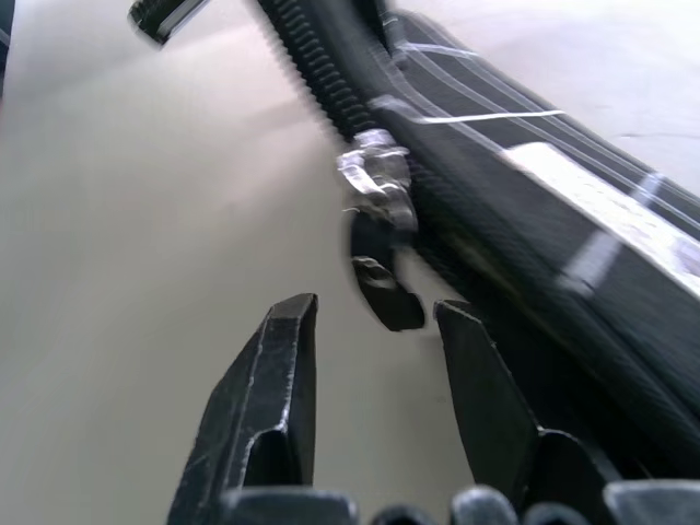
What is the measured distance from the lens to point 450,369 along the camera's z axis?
0.09 meters

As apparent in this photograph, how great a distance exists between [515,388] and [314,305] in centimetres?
4.2

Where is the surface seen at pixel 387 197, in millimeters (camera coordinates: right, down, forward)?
(8, -12, 79)

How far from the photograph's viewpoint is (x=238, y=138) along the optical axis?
0.619 feet

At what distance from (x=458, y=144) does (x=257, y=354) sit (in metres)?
0.06

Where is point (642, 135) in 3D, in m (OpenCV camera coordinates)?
(0.109, -0.046, 0.156)

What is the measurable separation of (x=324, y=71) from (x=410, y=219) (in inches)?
1.52

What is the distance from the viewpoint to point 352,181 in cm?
8.6

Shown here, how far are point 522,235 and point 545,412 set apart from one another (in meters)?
0.03

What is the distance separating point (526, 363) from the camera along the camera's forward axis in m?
0.07

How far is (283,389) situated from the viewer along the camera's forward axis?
0.205 ft

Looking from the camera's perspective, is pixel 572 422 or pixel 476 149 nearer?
pixel 572 422

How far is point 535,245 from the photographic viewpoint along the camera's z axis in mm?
69

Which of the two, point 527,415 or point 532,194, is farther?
point 532,194

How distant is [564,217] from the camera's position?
83mm

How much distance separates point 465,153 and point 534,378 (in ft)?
0.14

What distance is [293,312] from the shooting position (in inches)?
3.21

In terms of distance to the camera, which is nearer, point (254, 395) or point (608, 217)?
point (254, 395)

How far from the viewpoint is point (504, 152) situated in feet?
0.29

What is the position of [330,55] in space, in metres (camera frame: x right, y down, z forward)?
(-0.003, -0.044, 0.091)

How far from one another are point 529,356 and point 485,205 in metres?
0.03
